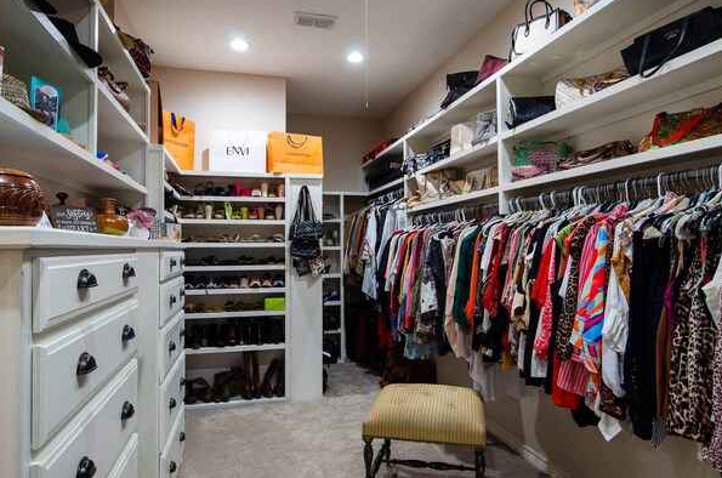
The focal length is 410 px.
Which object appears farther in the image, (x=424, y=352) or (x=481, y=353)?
(x=424, y=352)

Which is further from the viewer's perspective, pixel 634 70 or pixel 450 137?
pixel 450 137

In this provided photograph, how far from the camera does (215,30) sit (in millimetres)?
2761

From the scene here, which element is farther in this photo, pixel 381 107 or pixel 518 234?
pixel 381 107

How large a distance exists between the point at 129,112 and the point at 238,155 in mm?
1203

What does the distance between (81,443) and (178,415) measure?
134cm

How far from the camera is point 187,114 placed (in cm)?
344

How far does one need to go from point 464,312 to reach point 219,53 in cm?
264

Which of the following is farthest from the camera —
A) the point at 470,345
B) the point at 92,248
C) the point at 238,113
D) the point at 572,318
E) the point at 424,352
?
the point at 238,113

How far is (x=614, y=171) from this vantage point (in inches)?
64.0

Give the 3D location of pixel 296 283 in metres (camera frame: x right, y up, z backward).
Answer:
(-0.52, -0.36, -3.31)

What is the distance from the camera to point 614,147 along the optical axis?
1.62 m

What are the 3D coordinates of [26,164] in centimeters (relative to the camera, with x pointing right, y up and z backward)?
(-115, 26, -139)

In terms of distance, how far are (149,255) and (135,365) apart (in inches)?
17.7

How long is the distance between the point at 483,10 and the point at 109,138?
233 cm

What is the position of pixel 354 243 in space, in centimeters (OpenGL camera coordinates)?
(-6, -4, -398)

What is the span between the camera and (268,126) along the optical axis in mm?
3600

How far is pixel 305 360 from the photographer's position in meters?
3.28

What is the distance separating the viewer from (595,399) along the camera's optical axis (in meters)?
1.30

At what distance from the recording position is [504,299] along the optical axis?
5.51 feet

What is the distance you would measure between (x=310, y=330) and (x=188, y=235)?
1.31 m

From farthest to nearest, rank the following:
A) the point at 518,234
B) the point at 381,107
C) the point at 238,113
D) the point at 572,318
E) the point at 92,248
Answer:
the point at 381,107, the point at 238,113, the point at 518,234, the point at 572,318, the point at 92,248

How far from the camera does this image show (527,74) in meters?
2.08
